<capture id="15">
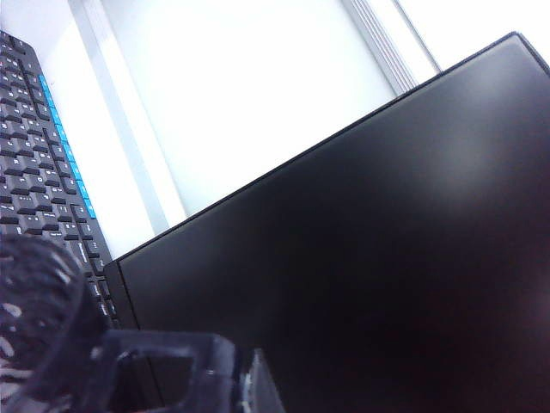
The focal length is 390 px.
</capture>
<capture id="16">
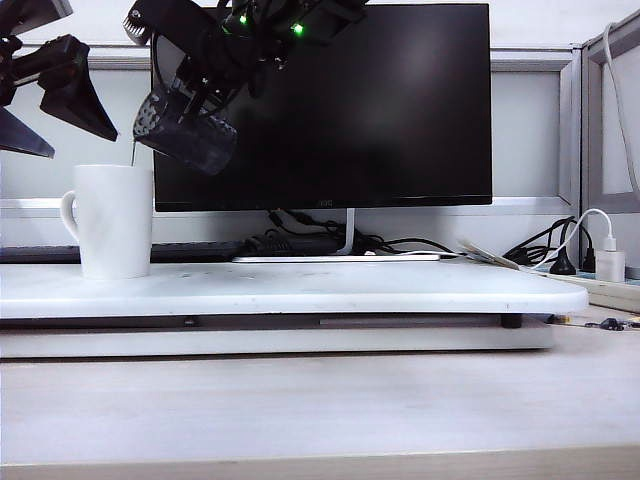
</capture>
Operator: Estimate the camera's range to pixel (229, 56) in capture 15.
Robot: 40 cm
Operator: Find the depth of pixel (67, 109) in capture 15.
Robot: 44 cm
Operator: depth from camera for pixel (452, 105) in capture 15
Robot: 23 cm
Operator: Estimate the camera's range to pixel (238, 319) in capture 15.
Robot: 25 cm
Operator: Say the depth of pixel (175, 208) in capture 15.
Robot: 40 cm
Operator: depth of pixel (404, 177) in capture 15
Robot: 23 cm
